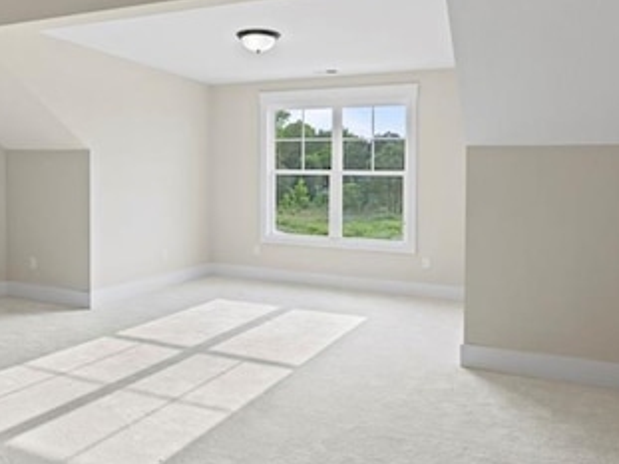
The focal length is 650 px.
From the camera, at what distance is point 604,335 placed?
4.27 meters

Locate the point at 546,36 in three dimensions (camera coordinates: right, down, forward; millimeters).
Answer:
(1267, -1050, 3634)

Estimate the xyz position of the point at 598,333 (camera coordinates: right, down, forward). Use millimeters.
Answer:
(1825, 649, 4280)

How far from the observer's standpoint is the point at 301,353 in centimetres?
488

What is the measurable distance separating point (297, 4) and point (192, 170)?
386 cm

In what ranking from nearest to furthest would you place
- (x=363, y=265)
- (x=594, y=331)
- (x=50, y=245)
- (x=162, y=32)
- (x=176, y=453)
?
(x=176, y=453), (x=594, y=331), (x=162, y=32), (x=50, y=245), (x=363, y=265)

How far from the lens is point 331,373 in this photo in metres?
4.41

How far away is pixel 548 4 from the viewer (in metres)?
3.44

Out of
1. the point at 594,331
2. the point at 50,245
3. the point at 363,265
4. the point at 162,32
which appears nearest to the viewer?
the point at 594,331

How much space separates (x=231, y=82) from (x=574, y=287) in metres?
5.06

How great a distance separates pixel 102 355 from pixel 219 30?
2679 mm

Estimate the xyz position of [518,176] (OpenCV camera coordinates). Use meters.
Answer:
(1.38, -0.37, 4.46)

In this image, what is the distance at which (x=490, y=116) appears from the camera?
424cm

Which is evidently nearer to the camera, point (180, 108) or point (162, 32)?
point (162, 32)

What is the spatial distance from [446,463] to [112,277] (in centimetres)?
442

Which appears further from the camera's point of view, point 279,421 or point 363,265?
point 363,265

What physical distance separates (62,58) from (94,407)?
3.38m

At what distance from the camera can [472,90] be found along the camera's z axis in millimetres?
4098

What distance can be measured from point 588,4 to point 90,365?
146 inches

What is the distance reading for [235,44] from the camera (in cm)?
574

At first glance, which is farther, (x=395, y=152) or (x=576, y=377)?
(x=395, y=152)

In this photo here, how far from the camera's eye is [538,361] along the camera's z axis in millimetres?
4417

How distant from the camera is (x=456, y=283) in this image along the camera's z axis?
7087mm
